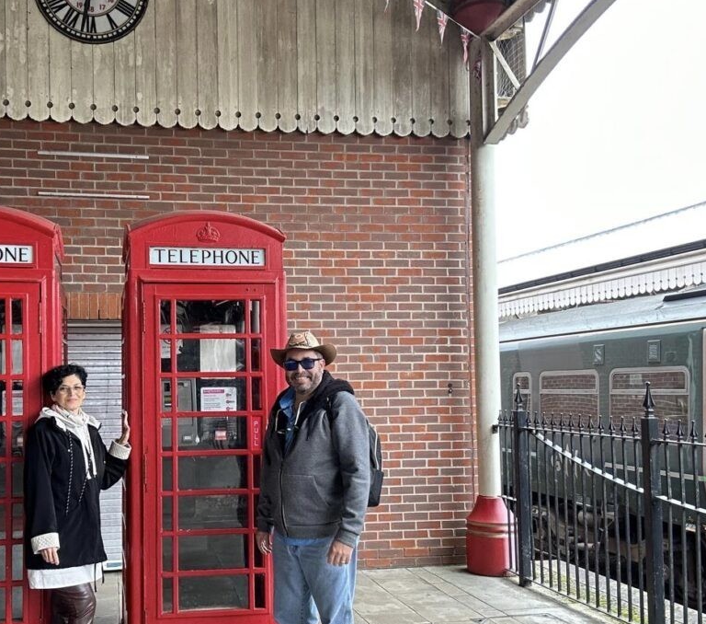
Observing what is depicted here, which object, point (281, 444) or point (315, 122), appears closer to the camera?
point (281, 444)

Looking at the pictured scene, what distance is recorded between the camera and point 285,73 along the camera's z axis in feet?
25.7

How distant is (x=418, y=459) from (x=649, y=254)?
5195mm

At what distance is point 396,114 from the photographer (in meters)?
8.04

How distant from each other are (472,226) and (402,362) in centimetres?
139

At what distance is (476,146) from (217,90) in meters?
2.38

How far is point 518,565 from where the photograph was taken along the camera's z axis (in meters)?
7.29

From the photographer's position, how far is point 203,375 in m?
4.84

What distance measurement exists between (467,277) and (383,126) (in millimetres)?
1593

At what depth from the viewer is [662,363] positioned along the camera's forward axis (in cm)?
976

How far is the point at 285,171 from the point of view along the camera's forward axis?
25.8ft

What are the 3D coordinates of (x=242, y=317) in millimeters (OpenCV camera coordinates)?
(-635, 35, 4921)

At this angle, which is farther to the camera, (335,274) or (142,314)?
(335,274)

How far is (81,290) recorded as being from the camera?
288 inches

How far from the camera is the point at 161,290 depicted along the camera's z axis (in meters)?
4.79

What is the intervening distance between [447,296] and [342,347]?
1.10 metres

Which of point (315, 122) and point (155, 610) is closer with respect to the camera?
point (155, 610)

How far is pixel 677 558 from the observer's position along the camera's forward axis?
31.1 feet

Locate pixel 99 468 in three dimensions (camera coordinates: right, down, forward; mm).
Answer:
(-1358, 835, 4561)

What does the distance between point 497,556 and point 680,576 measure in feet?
11.4

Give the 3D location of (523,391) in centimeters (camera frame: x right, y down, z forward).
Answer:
(261, 122, 1322)
